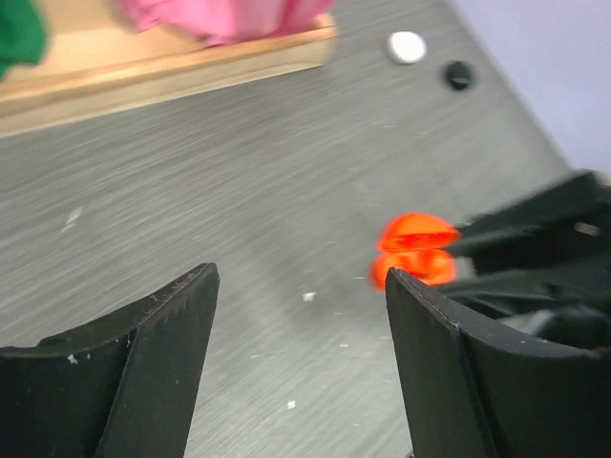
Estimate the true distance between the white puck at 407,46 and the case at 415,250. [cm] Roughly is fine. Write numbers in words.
Forty-four centimetres.
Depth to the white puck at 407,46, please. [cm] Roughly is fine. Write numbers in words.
Fifty-five centimetres.
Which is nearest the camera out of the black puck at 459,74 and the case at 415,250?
The case.
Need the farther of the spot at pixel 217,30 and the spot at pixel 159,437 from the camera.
The spot at pixel 217,30.
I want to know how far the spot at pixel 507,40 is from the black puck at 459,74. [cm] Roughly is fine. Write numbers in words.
Fifteen centimetres.
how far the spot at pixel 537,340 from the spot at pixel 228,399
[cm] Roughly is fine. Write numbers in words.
Thirty-two centimetres.
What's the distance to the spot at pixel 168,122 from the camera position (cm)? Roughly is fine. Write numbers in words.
Forty-one centimetres.
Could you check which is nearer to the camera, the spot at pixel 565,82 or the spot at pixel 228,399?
The spot at pixel 228,399.
